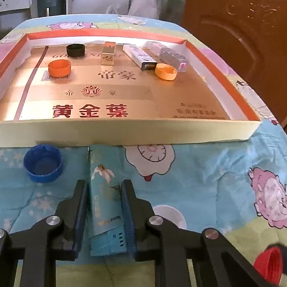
Q1. Is the orange cap located at (59, 68) or is the black cap located at (75, 50) the farther one from the camera?
A1. black cap

Q2. Straight-line distance, the orange cap located at (59, 68) to the cardboard tray located at (107, 135)? [cm]
A2. 12.7

Q3. Determine whether the teal rectangular box located at (105, 209) or the cardboard tray located at (107, 135) is closer to the camera.
A3. teal rectangular box

Q4. How far into the scene is the blue cap located at (43, 163), counting from the camera? [cm]
A4. 12.4

